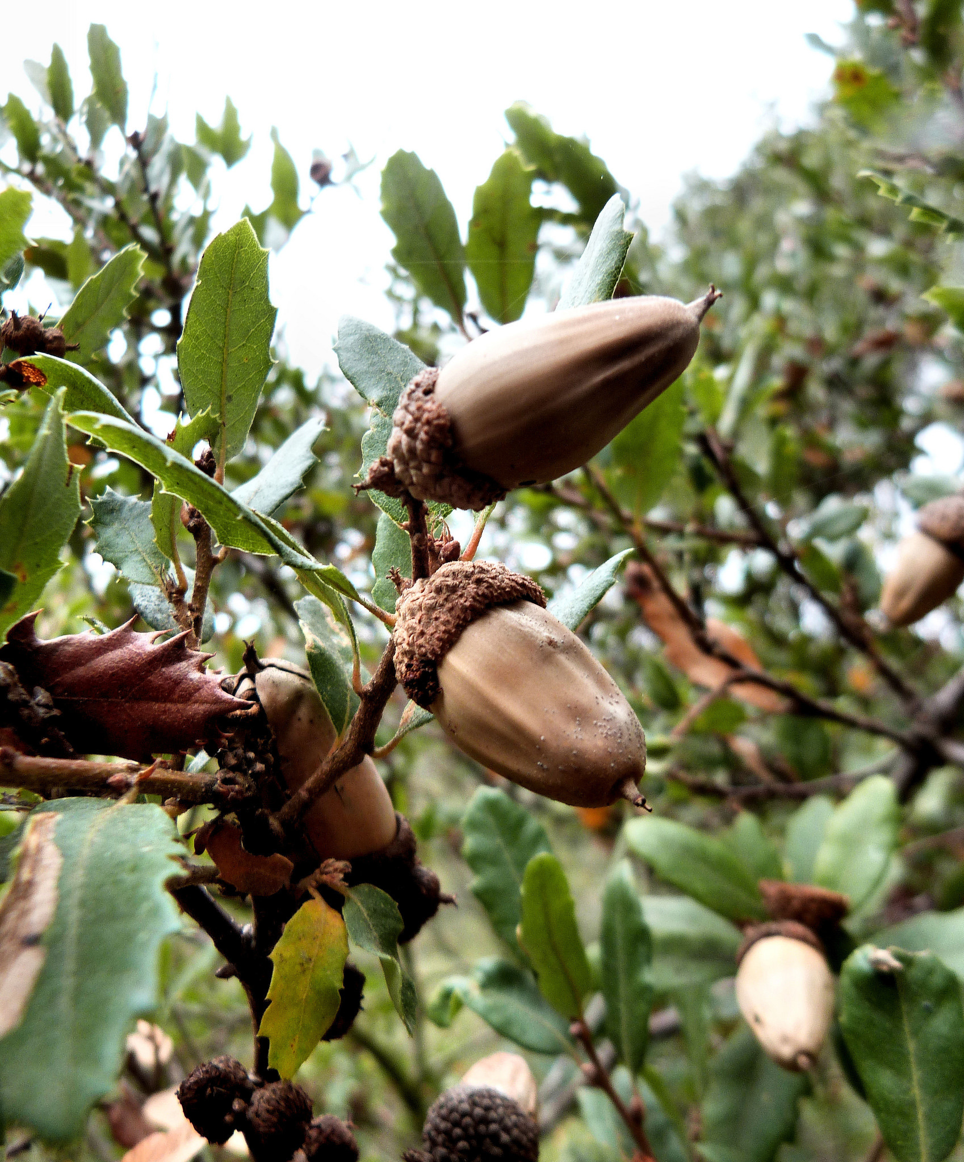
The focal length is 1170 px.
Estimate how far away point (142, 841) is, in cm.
9.5
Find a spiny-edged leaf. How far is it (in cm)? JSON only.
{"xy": [229, 335], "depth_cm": 12.6}
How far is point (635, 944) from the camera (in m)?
0.176
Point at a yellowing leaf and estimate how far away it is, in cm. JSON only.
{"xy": [305, 985], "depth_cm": 11.5}
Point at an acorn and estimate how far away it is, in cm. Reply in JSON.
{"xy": [535, 399], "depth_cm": 10.5}
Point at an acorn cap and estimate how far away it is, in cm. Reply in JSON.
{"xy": [449, 617], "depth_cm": 11.4}
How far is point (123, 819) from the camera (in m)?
0.097
